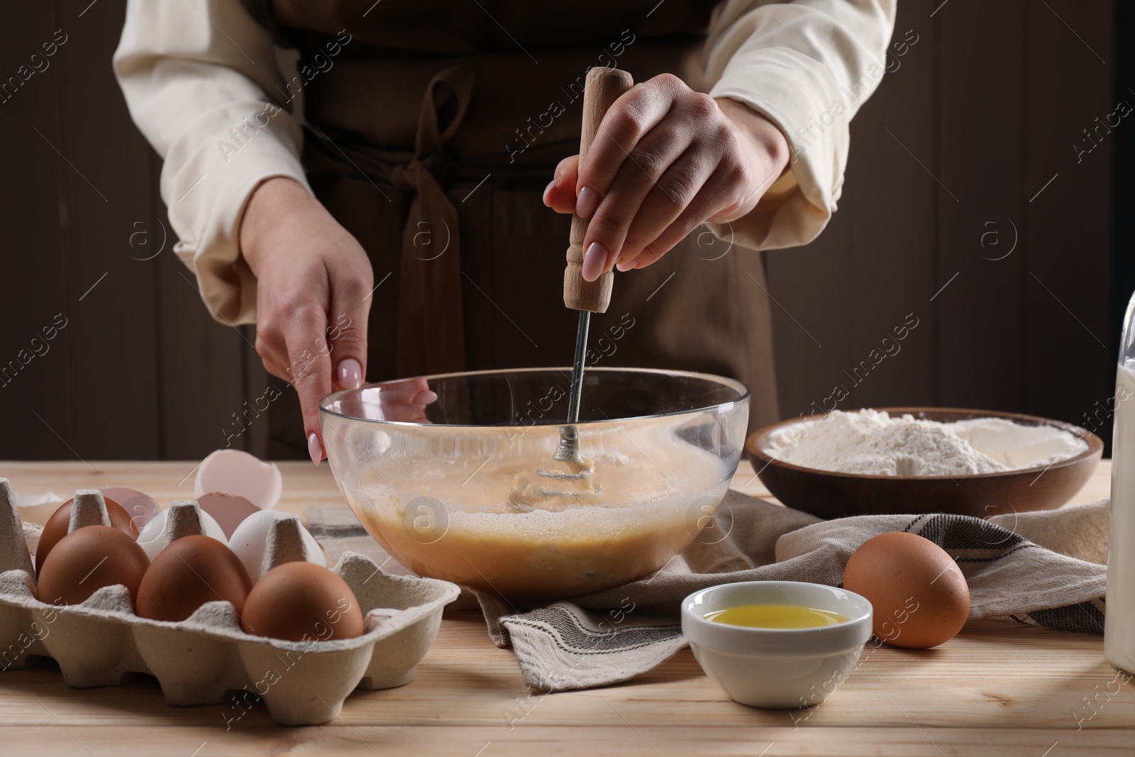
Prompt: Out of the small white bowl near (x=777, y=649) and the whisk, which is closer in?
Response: small white bowl

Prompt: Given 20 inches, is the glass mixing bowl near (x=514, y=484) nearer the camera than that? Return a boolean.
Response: false

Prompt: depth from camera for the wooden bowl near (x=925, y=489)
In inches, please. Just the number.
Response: 35.9

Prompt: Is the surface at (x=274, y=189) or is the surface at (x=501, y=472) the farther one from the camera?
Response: surface at (x=274, y=189)

